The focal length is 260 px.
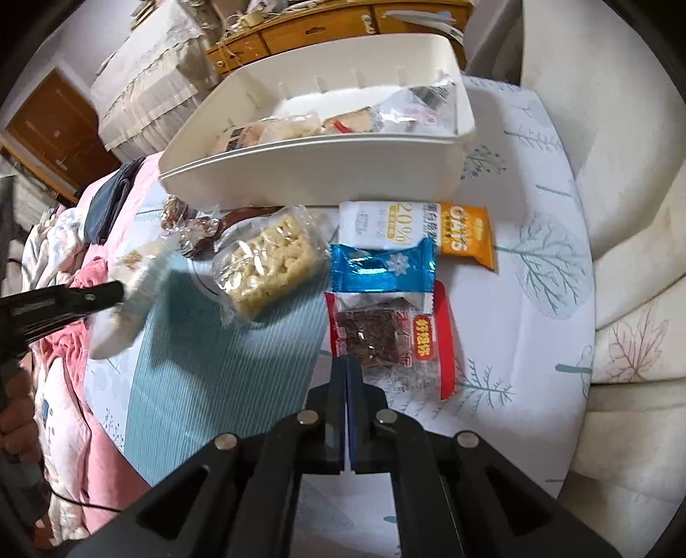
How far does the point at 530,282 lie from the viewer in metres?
0.17

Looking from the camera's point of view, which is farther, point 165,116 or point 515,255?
point 165,116

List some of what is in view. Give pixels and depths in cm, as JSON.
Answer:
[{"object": "orange oat bar", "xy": [465, 236], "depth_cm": 17.6}, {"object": "rice crisp block", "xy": [270, 262], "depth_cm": 20.0}, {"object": "red-edged dark snack packet", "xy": [377, 331], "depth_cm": 17.4}, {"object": "blue wrapper", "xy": [382, 266], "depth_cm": 17.7}]

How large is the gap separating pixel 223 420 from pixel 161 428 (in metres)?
0.10

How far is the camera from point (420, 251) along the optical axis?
17.4 cm

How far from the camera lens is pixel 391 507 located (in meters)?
0.14

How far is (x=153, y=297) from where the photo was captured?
0.17 meters

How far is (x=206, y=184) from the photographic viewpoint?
0.21 m

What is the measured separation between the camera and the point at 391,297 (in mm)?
175

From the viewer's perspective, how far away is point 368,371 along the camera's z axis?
0.600 ft

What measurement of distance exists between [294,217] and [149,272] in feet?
0.43

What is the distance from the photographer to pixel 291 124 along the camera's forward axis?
0.22 m

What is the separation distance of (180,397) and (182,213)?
0.22 m

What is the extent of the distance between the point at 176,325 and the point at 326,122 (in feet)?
0.94

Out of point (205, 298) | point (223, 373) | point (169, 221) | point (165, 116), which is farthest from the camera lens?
point (165, 116)

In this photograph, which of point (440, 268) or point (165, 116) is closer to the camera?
point (440, 268)

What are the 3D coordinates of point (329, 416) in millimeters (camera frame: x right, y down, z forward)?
(-5, 39, 79)

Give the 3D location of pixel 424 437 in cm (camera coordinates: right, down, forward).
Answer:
(2.3, 4.1, 6.6)
